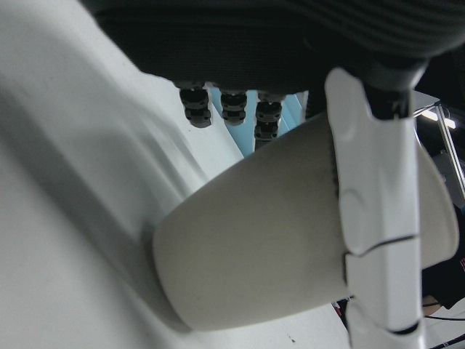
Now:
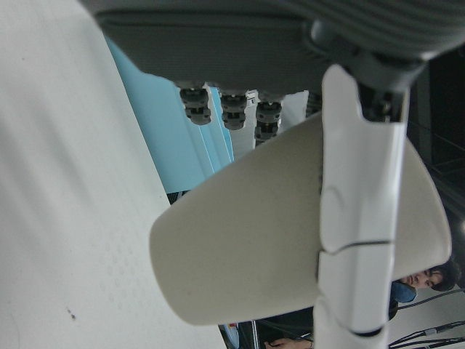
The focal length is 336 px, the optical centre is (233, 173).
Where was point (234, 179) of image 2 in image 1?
moved
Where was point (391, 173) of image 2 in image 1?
moved
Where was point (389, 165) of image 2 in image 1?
moved
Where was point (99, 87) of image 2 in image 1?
[217, 130]
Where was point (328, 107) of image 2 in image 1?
moved
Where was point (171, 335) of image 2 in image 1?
[328, 337]
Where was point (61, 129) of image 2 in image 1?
hidden
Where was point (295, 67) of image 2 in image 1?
on the gripper
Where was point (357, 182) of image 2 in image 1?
moved
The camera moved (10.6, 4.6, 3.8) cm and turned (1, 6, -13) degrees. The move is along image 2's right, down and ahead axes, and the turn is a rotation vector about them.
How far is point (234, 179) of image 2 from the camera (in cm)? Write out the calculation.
Same point in image 1: it moved, so can't triangulate
Depth ≈ 11.5 cm
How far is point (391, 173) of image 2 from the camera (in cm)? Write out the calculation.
Same point in image 1: it moved, so can't triangulate
Depth ≈ 7.6 cm
